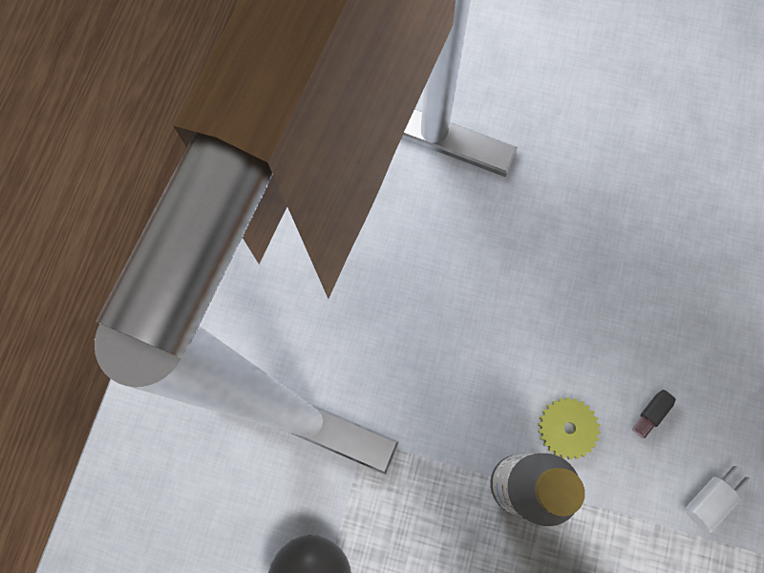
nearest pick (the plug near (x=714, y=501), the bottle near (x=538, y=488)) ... the bottle
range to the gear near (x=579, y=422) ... 61.4 cm
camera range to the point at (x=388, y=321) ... 64.6 cm
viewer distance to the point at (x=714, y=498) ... 58.5 cm
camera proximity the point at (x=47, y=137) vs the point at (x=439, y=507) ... the point at (x=439, y=507)
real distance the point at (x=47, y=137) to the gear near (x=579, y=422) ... 147.5 cm
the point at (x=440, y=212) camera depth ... 67.1 cm
